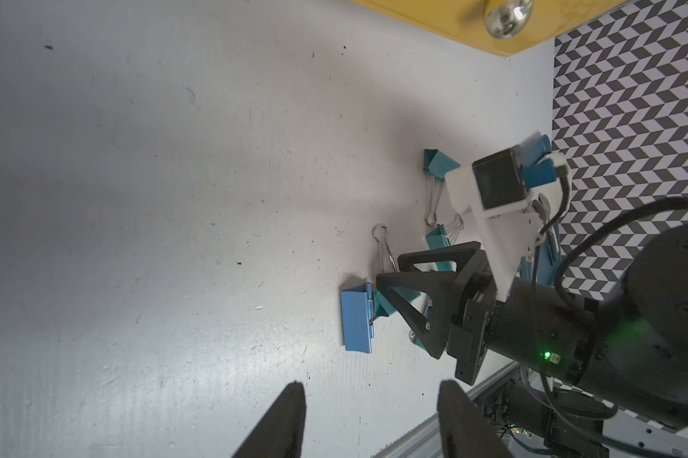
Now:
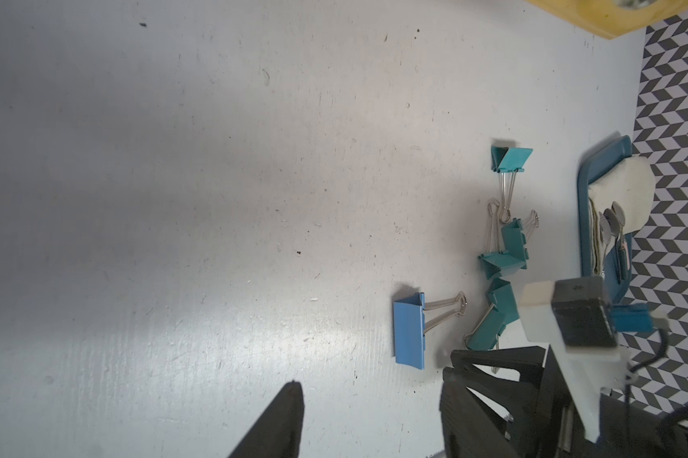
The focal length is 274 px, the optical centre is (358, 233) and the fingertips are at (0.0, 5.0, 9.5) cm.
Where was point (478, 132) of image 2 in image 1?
[410, 138]
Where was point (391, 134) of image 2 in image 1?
[326, 144]
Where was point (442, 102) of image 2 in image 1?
[374, 112]
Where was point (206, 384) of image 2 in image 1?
[148, 404]
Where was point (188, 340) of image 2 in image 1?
[123, 362]
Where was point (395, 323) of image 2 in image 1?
[343, 314]
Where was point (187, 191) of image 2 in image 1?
[111, 211]
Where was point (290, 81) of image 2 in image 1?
[217, 99]
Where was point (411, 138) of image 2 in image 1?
[346, 147]
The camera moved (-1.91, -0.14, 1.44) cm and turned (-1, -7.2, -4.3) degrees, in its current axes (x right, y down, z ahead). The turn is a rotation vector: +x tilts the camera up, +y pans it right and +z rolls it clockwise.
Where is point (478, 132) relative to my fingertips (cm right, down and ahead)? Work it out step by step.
Same point in image 1: (410, 138)
Lens distortion: small
Corrected for the turn = (410, 138) rotated by (1, 7.2, 4.3) degrees = (455, 135)
Disparity in x = 455 - 478 = -23 px
Pixels from centre = 455 - 358 = 97 px
Depth = (focal length · move right - pixels from centre · move ahead) / disparity = (274 · (-1.91) - 97 · 1.44) / (-23) = (-523.34 - 139.68) / (-23) = -663.02 / (-23) = 28.8 cm
Right of the camera ≈ 12.6 cm
Down from the camera ≈ -10.0 cm
From the fingertips = (right, down, depth) - fingertips = (12.6, -10.0, 28.8) - (0.0, 5.0, 9.5) = (12.6, -15.0, 19.3) cm
If I closed now, would that point be between the fingertips? no
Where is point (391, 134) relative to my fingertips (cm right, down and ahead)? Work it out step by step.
Same point in image 1: (326, 144)
Lens distortion: small
Corrected for the turn = (326, 144) rotated by (1, 7.2, 4.3) degrees = (367, 138)
Disparity in x = 367 - 391 = -24 px
Pixels from centre = 367 - 358 = 9 px
Depth = (focal length · move right - pixels from centre · move ahead) / disparity = (274 · (-1.91) - 9 · 1.44) / (-24) = (-523.34 - 12.96) / (-24) = -536.3 / (-24) = 22.3 cm
Right of the camera ≈ 2.7 cm
Down from the camera ≈ -7.6 cm
From the fingertips = (right, down, depth) - fingertips = (2.7, -7.6, 22.3) - (0.0, 5.0, 9.5) = (2.7, -12.6, 12.8) cm
If I closed now, would that point be between the fingertips? no
